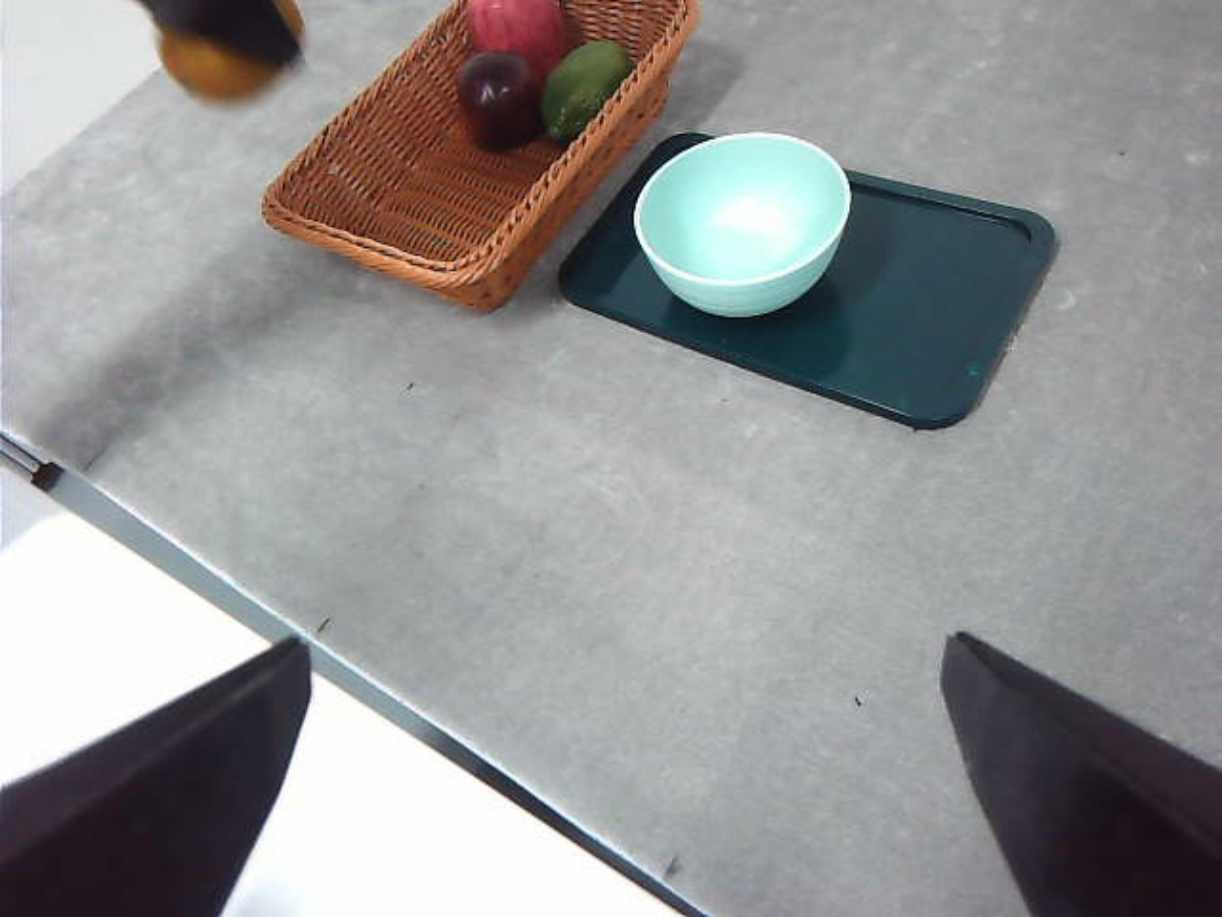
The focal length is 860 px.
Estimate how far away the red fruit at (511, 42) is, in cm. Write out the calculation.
True size ≈ 6.8 cm
Opposite edges: (472, 42), (566, 42)
Apparent size = 566 − 472 = 94 px
Distance from the camera = focal length × true size / apparent size = 860 × 6.8 / 94 = 62.2 cm
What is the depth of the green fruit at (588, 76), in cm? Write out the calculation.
True size ≈ 7.4 cm
Opposite edges: (545, 125), (617, 45)
Apparent size = √((617 − 545)² + (125 − 45)²) = 108 px
Distance from the camera = focal length × true size / apparent size = 860 × 7.4 / 108 = 58.9 cm
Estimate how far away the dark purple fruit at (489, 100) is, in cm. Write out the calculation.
True size ≈ 5.4 cm
Opposite edges: (461, 102), (539, 98)
Apparent size = √((539 − 461)² + (102 − 98)²) = 78 px
Distance from the camera = focal length × true size / apparent size = 860 × 5.4 / 78 = 59.5 cm
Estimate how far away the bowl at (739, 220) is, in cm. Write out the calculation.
True size ≈ 12.0 cm
Opposite edges: (654, 268), (843, 173)
Apparent size = √((843 − 654)² + (268 − 173)²) = 212 px
Distance from the camera = focal length × true size / apparent size = 860 × 12.0 / 212 = 48.7 cm
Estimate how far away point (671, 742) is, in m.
0.389
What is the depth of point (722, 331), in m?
0.510
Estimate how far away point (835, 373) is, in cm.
48.0
